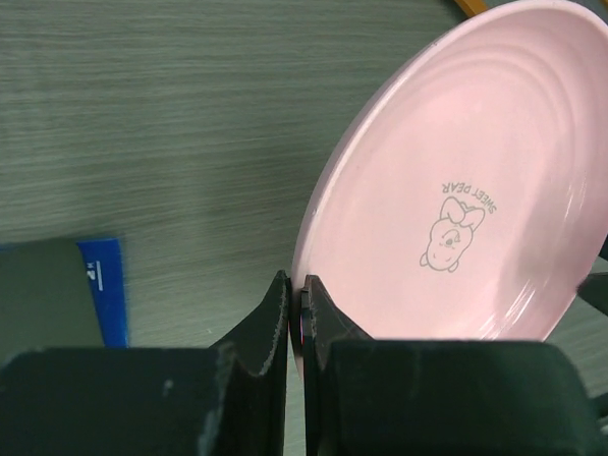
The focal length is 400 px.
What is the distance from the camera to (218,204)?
338 mm

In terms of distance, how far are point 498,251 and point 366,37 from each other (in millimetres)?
271

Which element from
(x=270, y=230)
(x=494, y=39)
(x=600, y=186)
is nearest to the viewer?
(x=494, y=39)

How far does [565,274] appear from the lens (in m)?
0.222

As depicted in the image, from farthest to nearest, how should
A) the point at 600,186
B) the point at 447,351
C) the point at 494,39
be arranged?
the point at 600,186
the point at 494,39
the point at 447,351

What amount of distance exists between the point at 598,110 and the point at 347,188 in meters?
0.132

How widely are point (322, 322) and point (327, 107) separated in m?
0.312

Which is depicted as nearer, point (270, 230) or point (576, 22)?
point (576, 22)

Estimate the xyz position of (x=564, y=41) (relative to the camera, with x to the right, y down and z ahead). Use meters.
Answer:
(0.100, -0.072, 0.152)

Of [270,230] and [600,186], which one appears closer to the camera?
[600,186]

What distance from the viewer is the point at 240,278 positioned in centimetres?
34.0

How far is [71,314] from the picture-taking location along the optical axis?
288 mm

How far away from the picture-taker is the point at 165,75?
13.02 inches

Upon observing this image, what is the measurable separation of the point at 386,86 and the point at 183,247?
0.248 meters

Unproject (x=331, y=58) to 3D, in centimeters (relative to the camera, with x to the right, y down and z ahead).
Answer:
(2.6, -16.0, 37.8)

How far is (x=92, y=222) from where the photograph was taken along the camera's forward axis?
1.009 ft

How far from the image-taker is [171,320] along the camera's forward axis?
321mm

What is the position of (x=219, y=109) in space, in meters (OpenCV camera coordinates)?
(-0.072, -0.101, 0.343)

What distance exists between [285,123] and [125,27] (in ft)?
0.491

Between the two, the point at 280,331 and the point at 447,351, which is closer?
the point at 447,351

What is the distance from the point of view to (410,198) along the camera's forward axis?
17.1 cm

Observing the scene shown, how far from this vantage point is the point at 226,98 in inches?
13.61

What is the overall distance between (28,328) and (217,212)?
15.9cm
